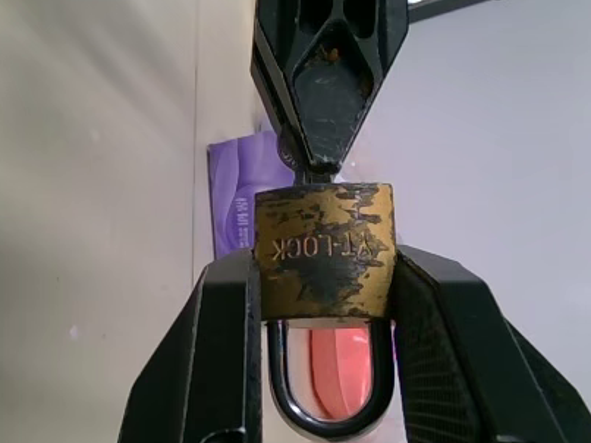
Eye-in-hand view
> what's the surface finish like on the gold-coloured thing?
It's scuffed, with patchy dark areas over the gold and lettering across the face.
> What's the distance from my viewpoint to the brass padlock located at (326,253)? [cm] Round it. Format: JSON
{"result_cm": 10}
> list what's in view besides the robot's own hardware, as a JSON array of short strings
["padlock", "purple packet", "pinkish-red item"]
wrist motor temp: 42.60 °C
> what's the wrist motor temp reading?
The wrist motor temperature reads 42.60 °C.
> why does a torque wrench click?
It clicks to tell you the set torque has been reached so you stop tightening.
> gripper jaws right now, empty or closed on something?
They're closed on something, gripping it from both sides.
